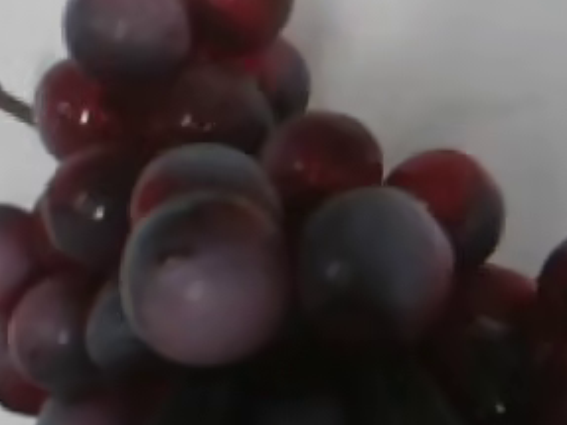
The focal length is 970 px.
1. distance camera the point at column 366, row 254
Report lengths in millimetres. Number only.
104
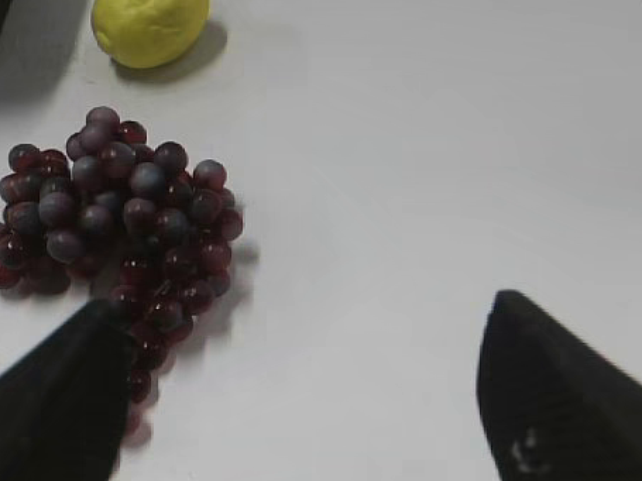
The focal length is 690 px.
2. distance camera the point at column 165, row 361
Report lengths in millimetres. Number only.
355
